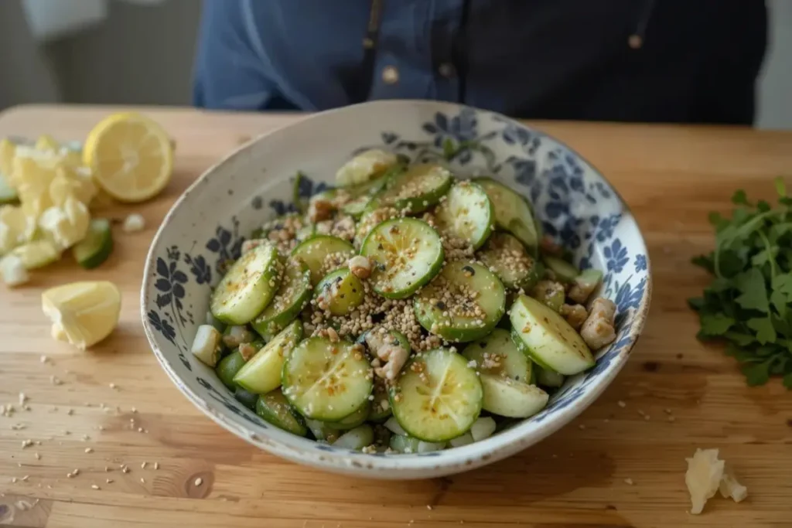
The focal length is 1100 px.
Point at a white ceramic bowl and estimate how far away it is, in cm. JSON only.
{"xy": [319, 160], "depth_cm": 60.9}
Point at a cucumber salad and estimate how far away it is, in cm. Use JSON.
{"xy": [401, 311], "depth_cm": 51.5}
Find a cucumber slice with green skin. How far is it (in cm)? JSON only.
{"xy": [437, 396], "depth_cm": 48.0}
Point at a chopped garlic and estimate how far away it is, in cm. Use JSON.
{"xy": [711, 480], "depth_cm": 49.9}
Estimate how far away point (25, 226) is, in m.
0.625
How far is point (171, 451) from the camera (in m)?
0.522
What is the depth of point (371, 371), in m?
0.488
